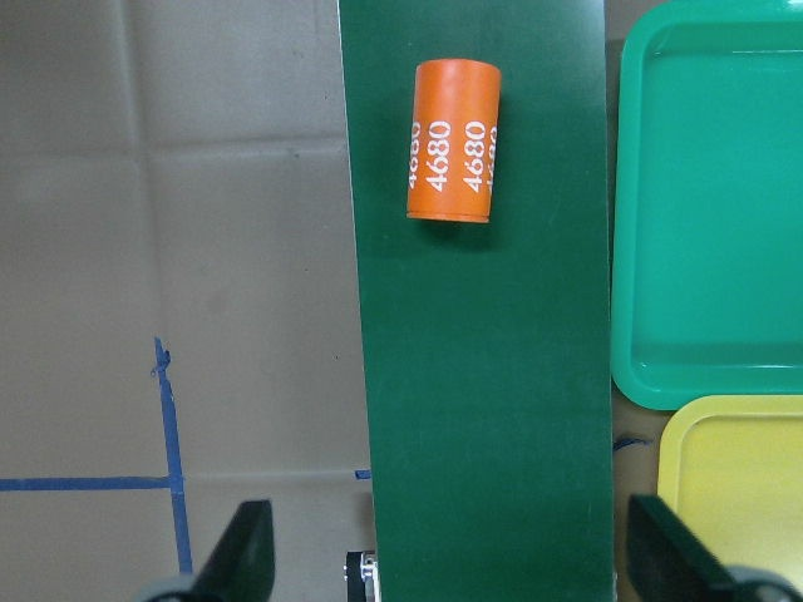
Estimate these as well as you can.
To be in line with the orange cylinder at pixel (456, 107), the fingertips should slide 1.4 centimeters to the right.
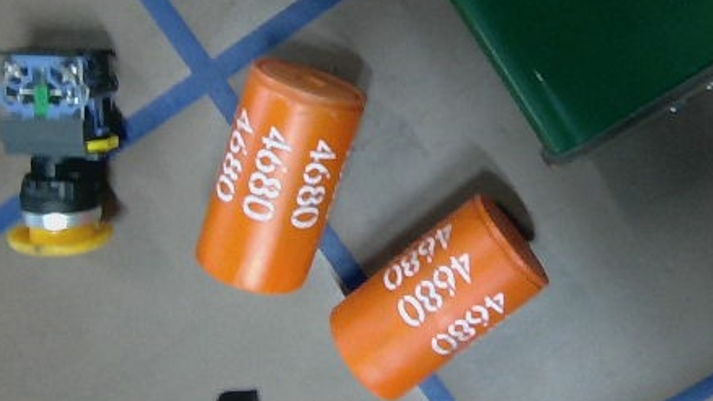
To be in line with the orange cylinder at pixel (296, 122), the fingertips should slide 6.2 centimeters to the left.
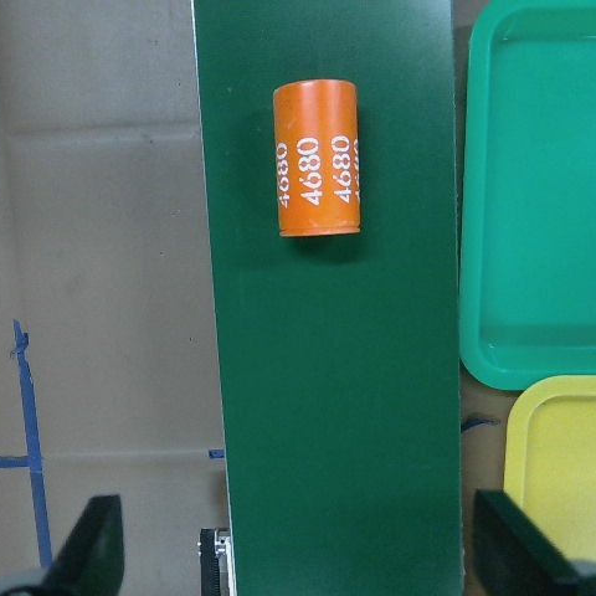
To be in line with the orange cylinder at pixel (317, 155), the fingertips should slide 2.2 centimeters to the right.
